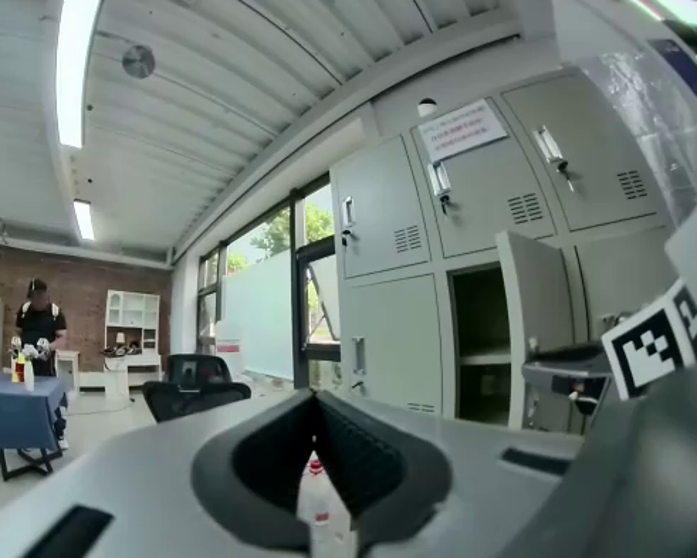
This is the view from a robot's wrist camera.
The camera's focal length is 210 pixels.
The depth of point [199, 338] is 305.6 centimeters.
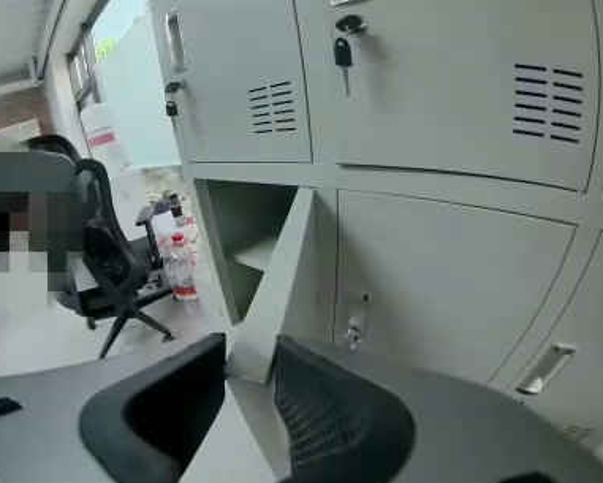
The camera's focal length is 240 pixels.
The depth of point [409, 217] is 25.7 centimeters.
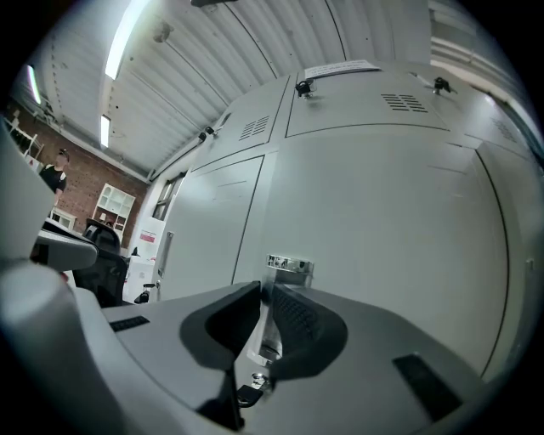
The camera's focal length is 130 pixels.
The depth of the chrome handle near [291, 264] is 11.4 centimeters.
